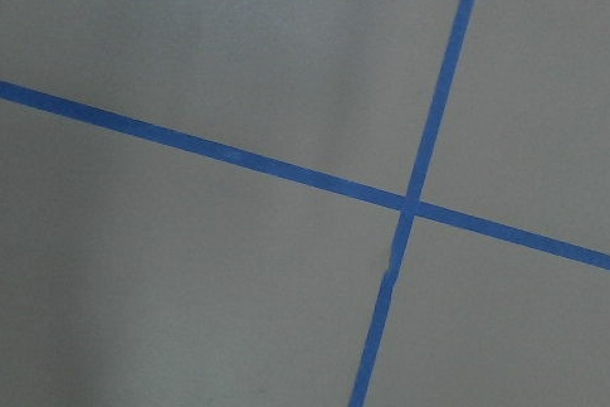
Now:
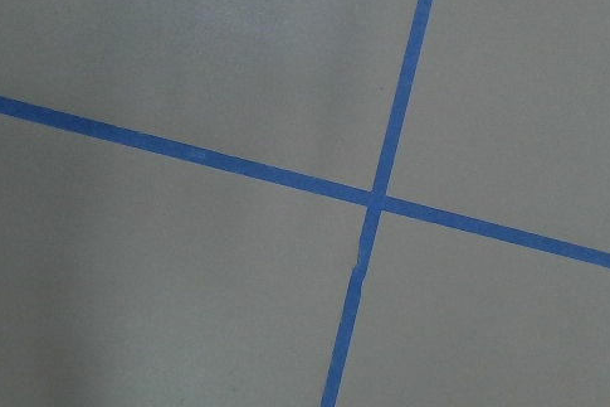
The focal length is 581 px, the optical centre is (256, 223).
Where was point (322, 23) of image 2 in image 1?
[361, 24]
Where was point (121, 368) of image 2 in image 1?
[149, 367]
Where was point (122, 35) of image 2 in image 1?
[160, 32]
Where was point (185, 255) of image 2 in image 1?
[216, 255]
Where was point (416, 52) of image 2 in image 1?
[455, 56]
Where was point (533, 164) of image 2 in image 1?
[568, 172]
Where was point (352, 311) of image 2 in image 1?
[382, 316]
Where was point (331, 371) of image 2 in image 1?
[359, 375]
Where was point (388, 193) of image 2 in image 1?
[421, 198]
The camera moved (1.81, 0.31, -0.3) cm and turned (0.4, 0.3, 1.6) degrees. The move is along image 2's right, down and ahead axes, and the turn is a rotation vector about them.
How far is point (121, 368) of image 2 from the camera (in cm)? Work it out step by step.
In image 1: (149, 367)
Lens distortion: small
Without the rotation = (149, 367) rotated by (-0.4, -0.3, -1.6) degrees = (150, 374)
Shift in x = 150 − 121 = 29 px
Pixels from centre = 150 − 256 = -106 px
Depth = (focal length × move right − pixels from centre × move ahead) ÷ shift = (581 × 1.81 − (-106) × (-0.3)) ÷ 29 = (1051.61 − 31.8) ÷ 29 = 1019.81 ÷ 29 = 35.2 cm
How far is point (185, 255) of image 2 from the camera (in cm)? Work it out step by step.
In image 1: (216, 255)
Lens distortion: small
Without the rotation = (216, 255) rotated by (-0.4, -0.3, -1.6) degrees = (214, 260)
Shift in x = 214 − 185 = 29 px
Pixels from centre = 214 − 256 = -42 px
Depth = (focal length × move right − pixels from centre × move ahead) ÷ shift = (581 × 1.81 − (-42) × (-0.3)) ÷ 29 = (1051.61 − 12.6) ÷ 29 = 1039.01 ÷ 29 = 35.8 cm
